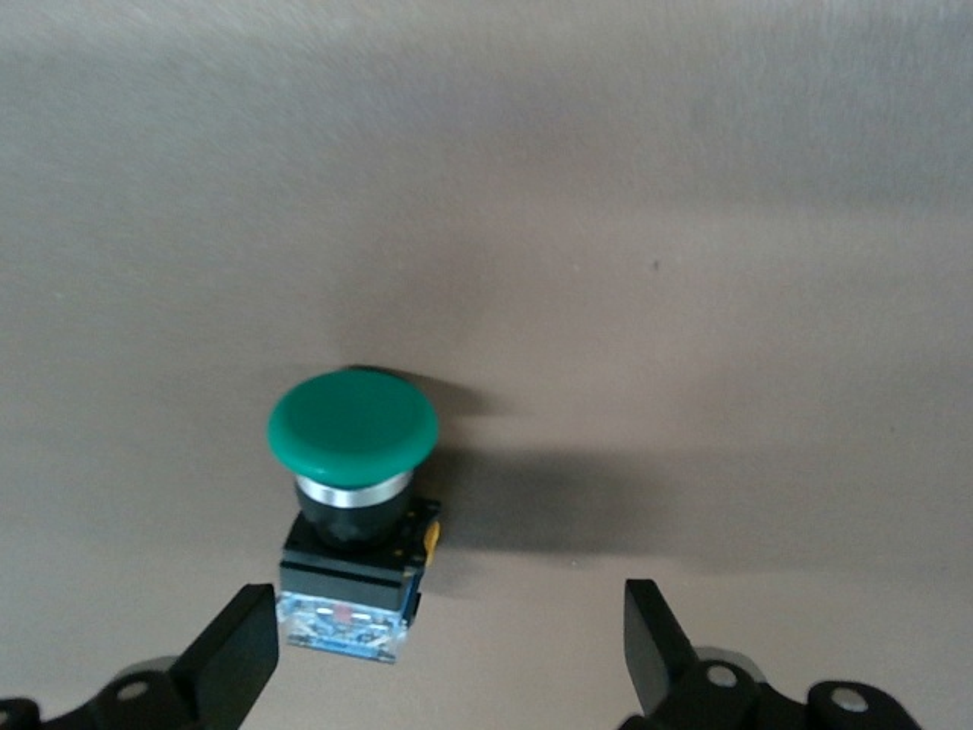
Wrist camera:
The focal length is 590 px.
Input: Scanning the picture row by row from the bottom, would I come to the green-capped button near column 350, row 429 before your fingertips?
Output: No
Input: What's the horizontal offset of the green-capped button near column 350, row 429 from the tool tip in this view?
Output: Left: 22 millimeters
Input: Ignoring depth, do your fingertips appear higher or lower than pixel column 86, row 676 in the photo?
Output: Higher
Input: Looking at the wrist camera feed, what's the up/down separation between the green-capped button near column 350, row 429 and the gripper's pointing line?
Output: Up: 51 millimeters
